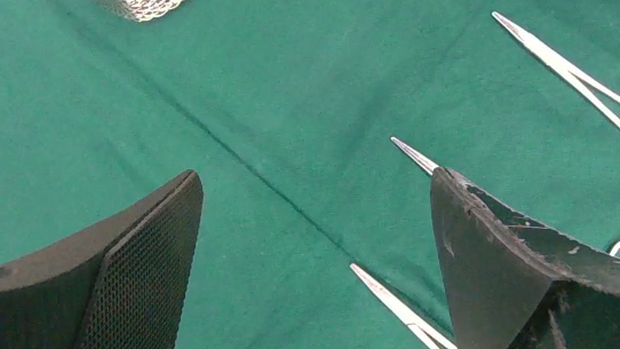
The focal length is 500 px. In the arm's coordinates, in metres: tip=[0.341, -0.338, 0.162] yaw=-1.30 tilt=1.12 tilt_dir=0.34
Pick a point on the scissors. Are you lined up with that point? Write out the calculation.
Scissors: at (579, 79)
Where the gripper would land if lowered straight down: (352, 210)
Gap right in the image ≈ 0.131 m
Gap up in the image ≈ 0.072 m
Image right, in the arm's axes = (cos(yaw), sin(yaw)) = (cos(-1.30), sin(-1.30)) = (0.267, -0.964)
Image up, in the arm's axes = (-sin(yaw), cos(yaw)) = (0.964, 0.267)
Move = gap right * image right + gap up * image up = 0.131 * (0.267, -0.964) + 0.072 * (0.964, 0.267) = (0.104, -0.107) m
Goal = tip + move = (0.341, -0.338) + (0.104, -0.107) = (0.445, -0.445) m
Length of the move = sqrt(0.104^2 + (-0.107)^2) = 0.149 m
Lined up (within 0.02 m)? 0.149 >= 0.02, so no
